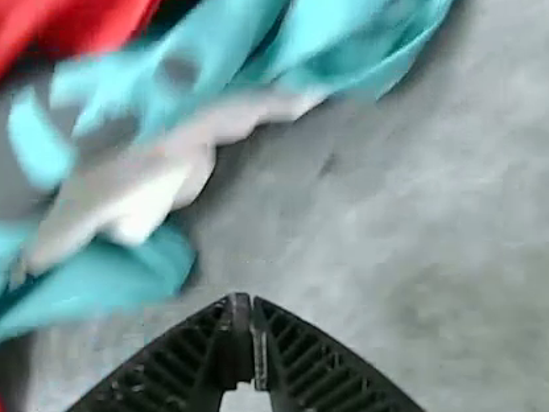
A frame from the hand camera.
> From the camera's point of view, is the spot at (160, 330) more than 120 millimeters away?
yep
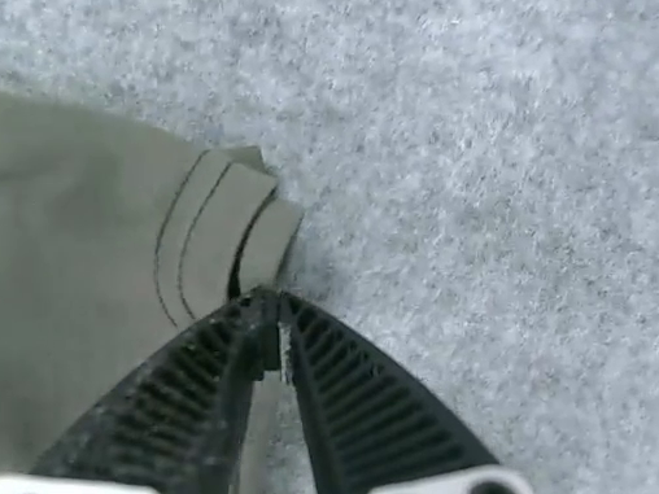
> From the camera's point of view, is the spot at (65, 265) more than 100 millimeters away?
yep
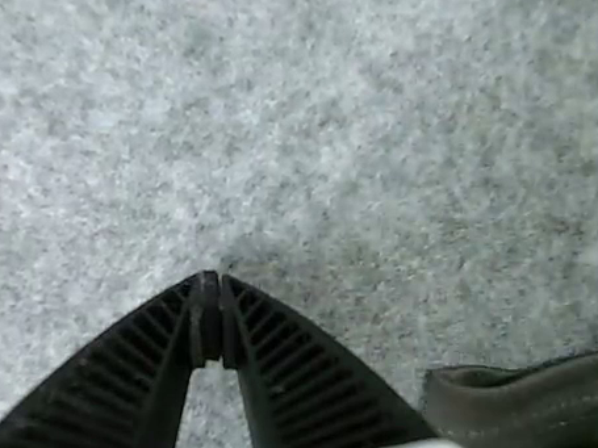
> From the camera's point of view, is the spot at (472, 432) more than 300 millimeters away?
nope
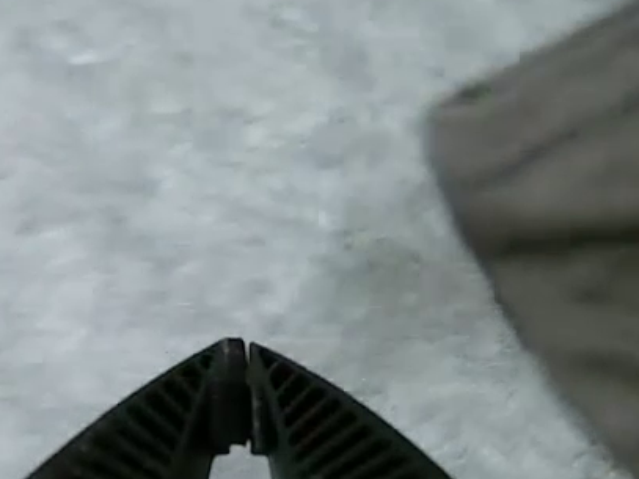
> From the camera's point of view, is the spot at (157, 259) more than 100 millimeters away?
yep
